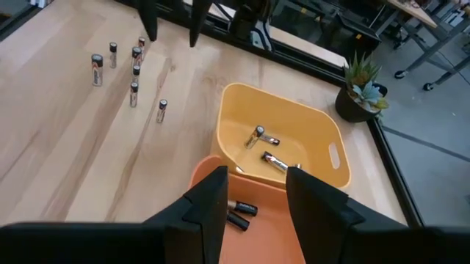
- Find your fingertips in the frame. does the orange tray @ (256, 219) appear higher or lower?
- lower
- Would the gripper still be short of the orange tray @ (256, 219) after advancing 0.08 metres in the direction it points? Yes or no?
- yes
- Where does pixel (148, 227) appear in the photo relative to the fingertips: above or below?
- below
